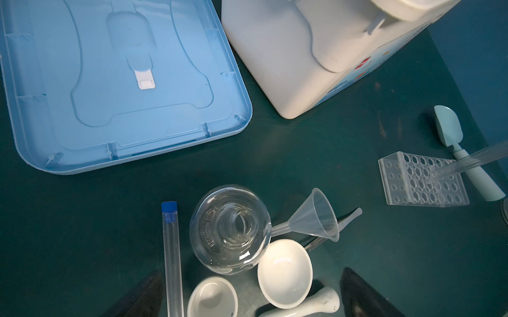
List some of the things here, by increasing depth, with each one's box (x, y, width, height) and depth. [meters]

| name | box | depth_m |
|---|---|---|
| clear plastic tube | [161, 202, 23, 115] | 0.179 |
| white ceramic bowl | [187, 276, 51, 41] | 0.181 |
| white plastic container | [221, 0, 239, 119] | 0.182 |
| blue plastic lid | [161, 201, 16, 12] | 0.188 |
| white ceramic bowl | [258, 239, 55, 70] | 0.200 |
| clear plastic funnel | [271, 188, 68, 54] | 0.200 |
| blue plastic lid | [0, 0, 252, 174] | 0.200 |
| metal tweezers | [305, 208, 57, 43] | 0.232 |

